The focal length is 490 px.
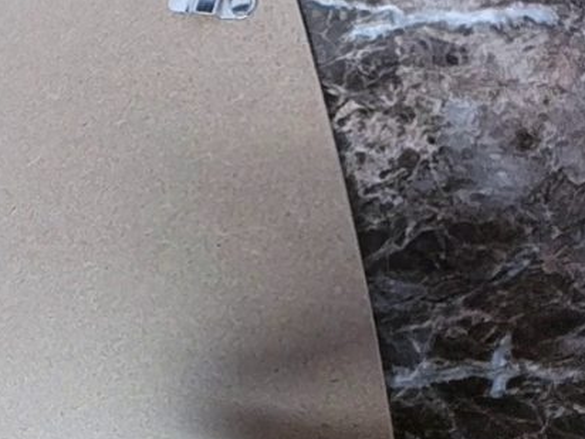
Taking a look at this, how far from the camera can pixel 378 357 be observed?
100 mm

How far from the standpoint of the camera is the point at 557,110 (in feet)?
0.29

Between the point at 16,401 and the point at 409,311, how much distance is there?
125 mm

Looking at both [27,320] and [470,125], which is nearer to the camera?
[470,125]

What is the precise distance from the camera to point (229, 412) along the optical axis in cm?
10.9

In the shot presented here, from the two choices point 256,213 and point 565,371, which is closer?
point 565,371

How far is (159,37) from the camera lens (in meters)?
0.12

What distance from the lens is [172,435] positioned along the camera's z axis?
0.11 m

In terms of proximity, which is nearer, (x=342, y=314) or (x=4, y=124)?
(x=342, y=314)

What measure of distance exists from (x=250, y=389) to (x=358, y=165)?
0.06 metres

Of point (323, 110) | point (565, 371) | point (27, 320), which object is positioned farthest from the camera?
point (27, 320)

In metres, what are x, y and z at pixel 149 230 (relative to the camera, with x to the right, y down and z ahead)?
(-0.036, 0.003, 0.119)

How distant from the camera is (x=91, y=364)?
0.402ft

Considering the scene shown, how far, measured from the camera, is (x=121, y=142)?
0.12 metres

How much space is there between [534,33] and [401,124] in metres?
0.04

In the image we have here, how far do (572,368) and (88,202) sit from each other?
126 millimetres

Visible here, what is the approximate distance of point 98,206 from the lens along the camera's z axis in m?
0.12

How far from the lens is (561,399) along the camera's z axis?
0.09 meters

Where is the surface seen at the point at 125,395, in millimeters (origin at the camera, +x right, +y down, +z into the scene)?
(-44, 47, 118)

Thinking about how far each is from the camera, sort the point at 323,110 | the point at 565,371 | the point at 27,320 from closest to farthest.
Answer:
the point at 565,371 < the point at 323,110 < the point at 27,320

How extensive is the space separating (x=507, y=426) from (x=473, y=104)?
0.221 feet

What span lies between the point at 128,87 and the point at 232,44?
0.03m

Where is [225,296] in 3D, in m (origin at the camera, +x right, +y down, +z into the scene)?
(-0.016, 0.018, 0.112)
